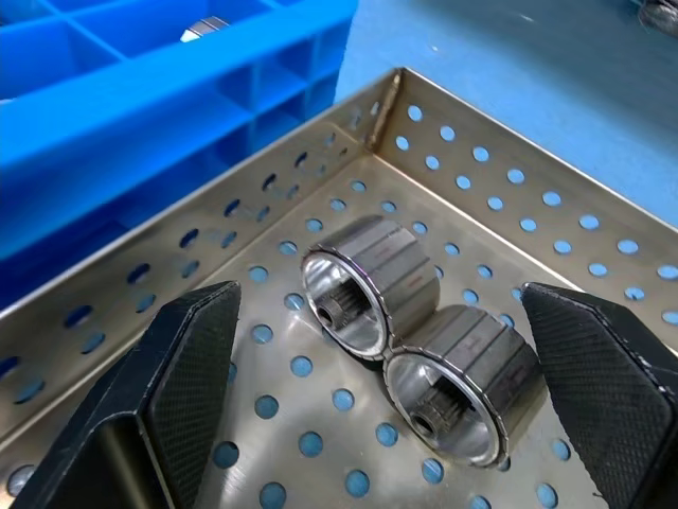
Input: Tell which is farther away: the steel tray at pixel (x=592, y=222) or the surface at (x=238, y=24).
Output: The steel tray at pixel (x=592, y=222)
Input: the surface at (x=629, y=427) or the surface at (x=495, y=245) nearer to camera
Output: The surface at (x=629, y=427)
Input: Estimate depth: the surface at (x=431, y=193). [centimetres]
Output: 17.2 cm
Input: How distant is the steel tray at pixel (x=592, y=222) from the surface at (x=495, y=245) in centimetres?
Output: 3.4 cm
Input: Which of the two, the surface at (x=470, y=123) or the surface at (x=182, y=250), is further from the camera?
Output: The surface at (x=470, y=123)
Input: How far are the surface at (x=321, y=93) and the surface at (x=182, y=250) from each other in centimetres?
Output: 7.5 cm
